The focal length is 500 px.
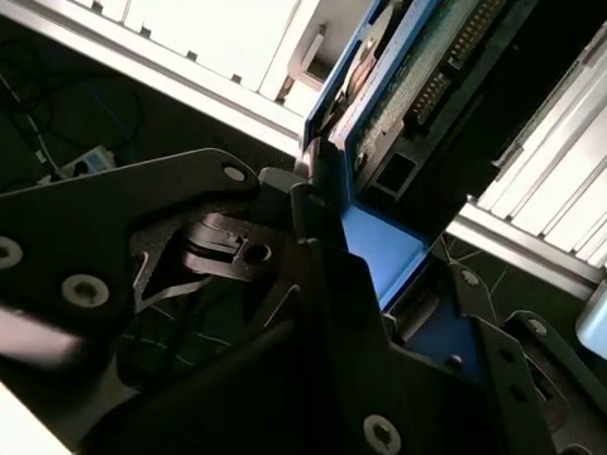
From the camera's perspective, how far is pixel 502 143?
0.120 meters

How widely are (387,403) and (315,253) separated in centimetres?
3.3

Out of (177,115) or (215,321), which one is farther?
(215,321)

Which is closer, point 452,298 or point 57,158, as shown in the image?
point 452,298

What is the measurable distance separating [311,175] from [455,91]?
4.6 centimetres

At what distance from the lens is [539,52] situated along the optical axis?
0.109 metres

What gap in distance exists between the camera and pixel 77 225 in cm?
8.0

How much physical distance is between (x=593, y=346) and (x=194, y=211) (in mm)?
516

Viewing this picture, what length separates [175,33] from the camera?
1.308ft

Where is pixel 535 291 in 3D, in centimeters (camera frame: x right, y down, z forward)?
(72.7, 20.0, 153.4)

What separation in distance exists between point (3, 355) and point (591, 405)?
0.106m

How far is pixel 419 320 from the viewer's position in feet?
0.409

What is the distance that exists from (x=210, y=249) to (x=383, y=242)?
1.85 inches

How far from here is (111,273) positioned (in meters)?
0.074

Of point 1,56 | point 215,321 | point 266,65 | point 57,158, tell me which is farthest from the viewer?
point 215,321

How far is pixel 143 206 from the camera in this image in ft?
0.295

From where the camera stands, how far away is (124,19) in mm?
395

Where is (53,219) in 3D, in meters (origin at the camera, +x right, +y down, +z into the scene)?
(-0.039, -0.001, 0.078)

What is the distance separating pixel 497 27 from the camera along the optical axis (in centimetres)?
11.0

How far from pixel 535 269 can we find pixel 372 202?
1.372 ft

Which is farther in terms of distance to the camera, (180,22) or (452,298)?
(180,22)

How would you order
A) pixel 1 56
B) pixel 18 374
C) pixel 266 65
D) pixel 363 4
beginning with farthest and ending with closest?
pixel 1 56
pixel 266 65
pixel 363 4
pixel 18 374

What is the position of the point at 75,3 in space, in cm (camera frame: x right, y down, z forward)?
(-17.7, -17.4, 39.2)
